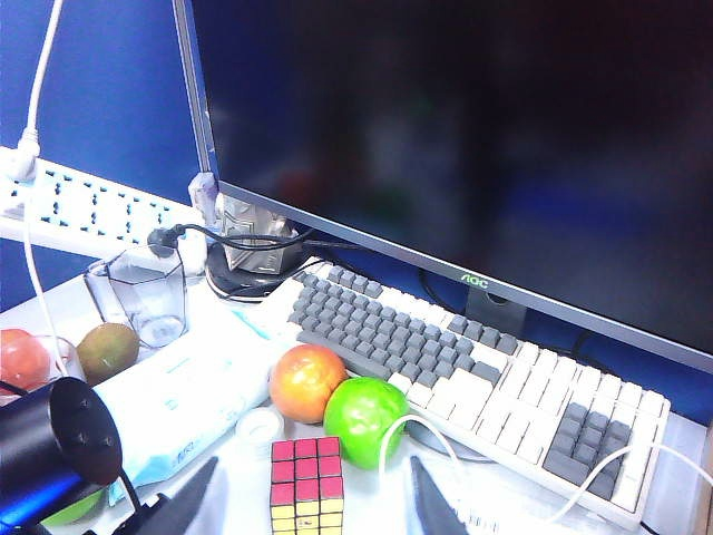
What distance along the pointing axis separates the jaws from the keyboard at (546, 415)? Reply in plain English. Still 278 mm.
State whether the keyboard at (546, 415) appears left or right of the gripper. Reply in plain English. Right.
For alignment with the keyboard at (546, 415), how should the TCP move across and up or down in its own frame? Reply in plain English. Move 177 mm right and 290 mm down.
